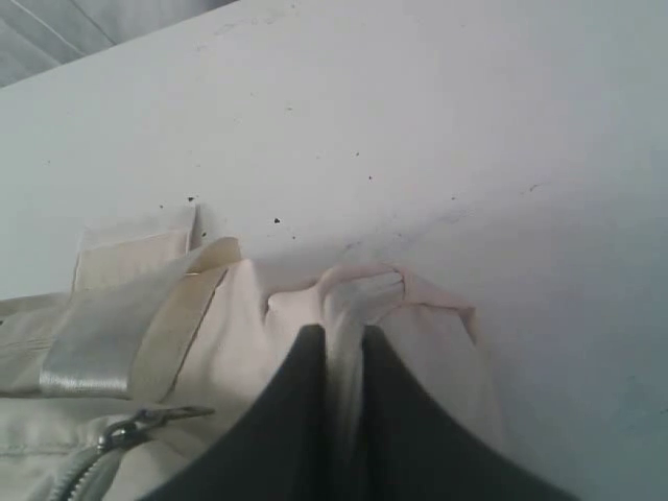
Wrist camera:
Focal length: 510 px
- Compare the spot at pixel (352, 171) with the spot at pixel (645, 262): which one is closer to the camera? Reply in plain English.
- The nearer one is the spot at pixel (645, 262).
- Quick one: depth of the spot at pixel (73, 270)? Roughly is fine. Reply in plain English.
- 44 cm from the camera.
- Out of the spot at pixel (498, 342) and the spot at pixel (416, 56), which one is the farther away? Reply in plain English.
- Probably the spot at pixel (416, 56).
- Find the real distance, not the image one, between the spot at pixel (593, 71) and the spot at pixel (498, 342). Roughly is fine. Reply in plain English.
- Best guess: 20 cm.
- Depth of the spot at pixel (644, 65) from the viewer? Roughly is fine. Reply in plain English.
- It's about 35 cm away.
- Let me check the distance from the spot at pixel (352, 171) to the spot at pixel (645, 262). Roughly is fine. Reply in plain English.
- ~20 cm
